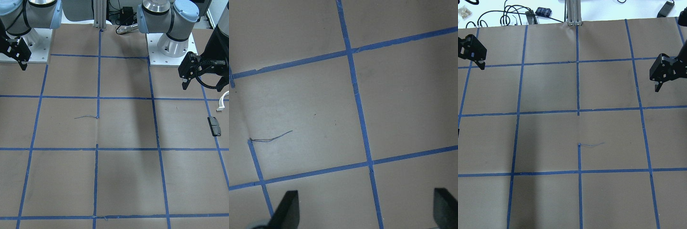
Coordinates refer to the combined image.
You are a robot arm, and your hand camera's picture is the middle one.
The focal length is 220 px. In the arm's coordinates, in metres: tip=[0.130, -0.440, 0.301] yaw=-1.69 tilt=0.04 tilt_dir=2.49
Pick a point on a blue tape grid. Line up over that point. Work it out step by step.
Blue tape grid: pixel (360, 110)
Spot straight below the gripper: (357, 119)
Offset right in the image ~ 0.005 m
Offset up in the image ~ 0.022 m
Image right, in the arm's axes = (cos(yaw), sin(yaw)) = (cos(-1.69), sin(-1.69)) = (-0.119, -0.993)
Image up, in the arm's axes = (-sin(yaw), cos(yaw)) = (0.993, -0.119)
Move = offset right * image right + offset up * image up = 0.005 * (-0.119, -0.993) + 0.022 * (0.993, -0.119) = (0.021, -0.008) m
Target = tip + move = (0.130, -0.440) + (0.021, -0.008) = (0.151, -0.448) m
Distance to move = sqrt(0.021**2 + (-0.008)**2) = 0.022 m
Lined up already (within 0.02 m)? 0.022 >= 0.02, so no
